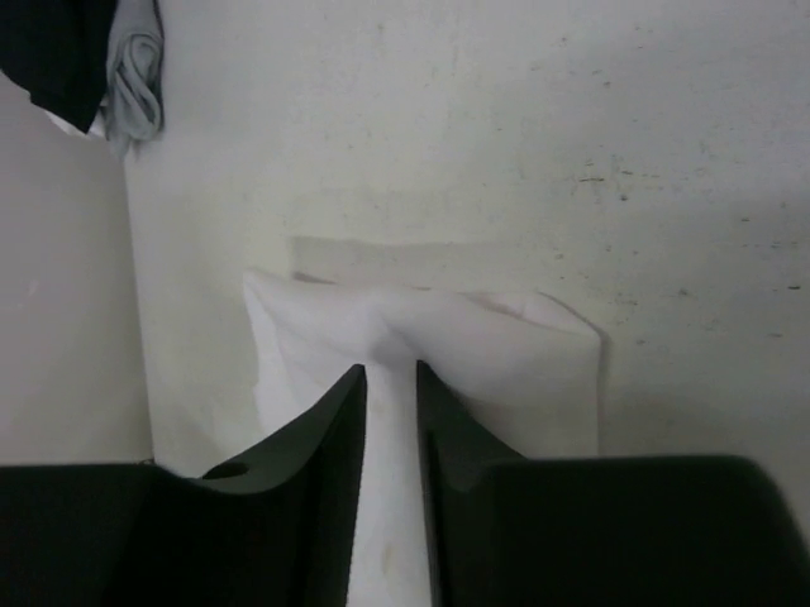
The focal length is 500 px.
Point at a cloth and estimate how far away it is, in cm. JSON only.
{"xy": [133, 116], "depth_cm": 42.0}
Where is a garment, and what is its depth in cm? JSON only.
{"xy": [52, 38], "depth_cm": 38.3}
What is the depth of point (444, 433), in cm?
9.1
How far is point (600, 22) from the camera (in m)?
0.11
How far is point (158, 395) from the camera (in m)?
0.57
